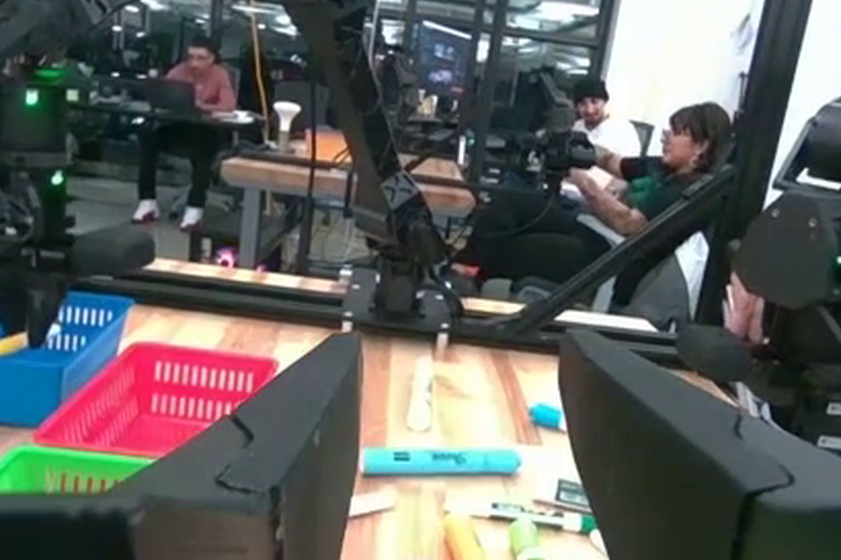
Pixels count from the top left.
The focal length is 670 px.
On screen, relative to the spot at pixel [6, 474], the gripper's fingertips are higher.
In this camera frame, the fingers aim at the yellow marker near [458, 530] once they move down.
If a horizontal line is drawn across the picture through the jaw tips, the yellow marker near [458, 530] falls below it.
